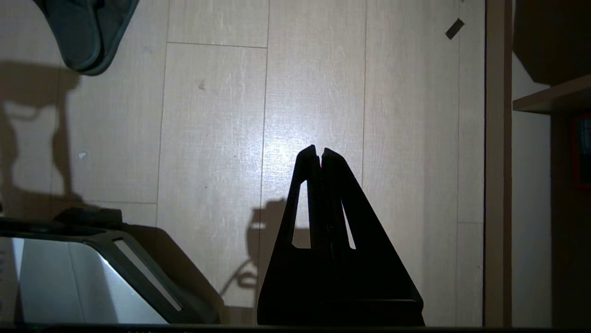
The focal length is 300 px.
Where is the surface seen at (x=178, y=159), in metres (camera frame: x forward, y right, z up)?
(0.572, -0.228, 0.014)

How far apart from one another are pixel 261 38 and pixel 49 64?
409 mm

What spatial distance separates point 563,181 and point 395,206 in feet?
0.987

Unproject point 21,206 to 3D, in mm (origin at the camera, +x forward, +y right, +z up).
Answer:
(553, -518, -76)

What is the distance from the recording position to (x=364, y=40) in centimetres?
60.5

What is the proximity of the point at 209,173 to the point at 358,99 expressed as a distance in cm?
32.7

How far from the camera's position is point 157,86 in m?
0.575

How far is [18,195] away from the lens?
0.553 meters

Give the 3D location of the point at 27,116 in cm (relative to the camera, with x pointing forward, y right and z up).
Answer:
(55.9, -51.2, 9.4)

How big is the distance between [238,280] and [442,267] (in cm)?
40.6

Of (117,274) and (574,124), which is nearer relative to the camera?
(117,274)

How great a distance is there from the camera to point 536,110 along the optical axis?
52.6cm

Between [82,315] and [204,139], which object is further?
[204,139]

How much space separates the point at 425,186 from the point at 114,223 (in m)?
0.600

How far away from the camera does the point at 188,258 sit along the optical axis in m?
0.567

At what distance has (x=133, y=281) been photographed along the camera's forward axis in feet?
1.086

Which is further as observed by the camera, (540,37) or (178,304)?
(540,37)

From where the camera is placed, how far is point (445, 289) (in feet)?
1.955

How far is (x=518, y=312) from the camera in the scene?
0.542m

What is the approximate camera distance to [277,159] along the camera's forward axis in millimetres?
584

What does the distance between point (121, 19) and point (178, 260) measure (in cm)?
47.2
